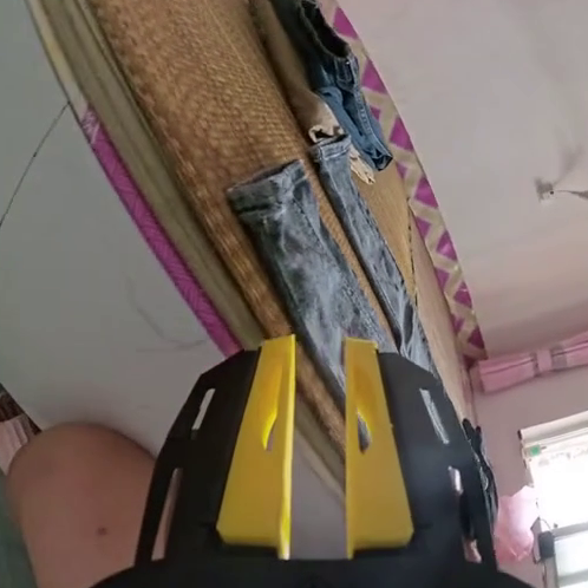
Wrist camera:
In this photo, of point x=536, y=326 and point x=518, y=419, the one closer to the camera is point x=518, y=419.
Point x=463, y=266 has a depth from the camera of 3.61 metres.
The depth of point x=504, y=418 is 3.17 metres.
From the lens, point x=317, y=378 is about 0.47 metres away.
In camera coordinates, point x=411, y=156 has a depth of 3.28 metres.
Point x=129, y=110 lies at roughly 0.35 metres from the camera.
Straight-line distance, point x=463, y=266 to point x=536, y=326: 1.30 metres.
